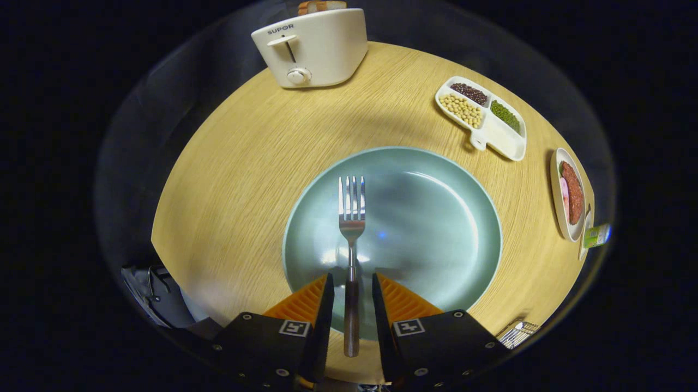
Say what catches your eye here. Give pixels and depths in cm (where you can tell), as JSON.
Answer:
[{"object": "wire holder", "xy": [518, 332]}, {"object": "green plate", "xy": [469, 218], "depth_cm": 15.7}, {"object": "table", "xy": [245, 163], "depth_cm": 19.9}]

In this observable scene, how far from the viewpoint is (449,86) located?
19.8 cm

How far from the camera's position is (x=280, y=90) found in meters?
0.23

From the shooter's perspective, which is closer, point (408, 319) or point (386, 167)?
point (408, 319)

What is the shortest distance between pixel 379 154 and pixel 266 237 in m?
0.15

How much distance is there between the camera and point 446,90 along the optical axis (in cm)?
19.6

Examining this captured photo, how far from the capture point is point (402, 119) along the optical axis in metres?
0.20

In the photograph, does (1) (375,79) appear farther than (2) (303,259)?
Yes

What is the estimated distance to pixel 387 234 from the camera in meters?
0.17

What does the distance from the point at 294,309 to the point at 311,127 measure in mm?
221

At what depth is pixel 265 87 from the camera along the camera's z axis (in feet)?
0.77

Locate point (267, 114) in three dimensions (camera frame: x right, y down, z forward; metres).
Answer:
(-0.132, -0.155, 0.216)

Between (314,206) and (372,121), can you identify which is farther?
(372,121)

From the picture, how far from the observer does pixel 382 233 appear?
165 mm

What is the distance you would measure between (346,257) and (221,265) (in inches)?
6.88

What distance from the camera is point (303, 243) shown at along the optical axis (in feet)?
0.51

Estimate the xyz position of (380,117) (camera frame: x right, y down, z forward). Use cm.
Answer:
(3.4, -12.6, 20.5)

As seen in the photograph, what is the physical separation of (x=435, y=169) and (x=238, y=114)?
31.9cm
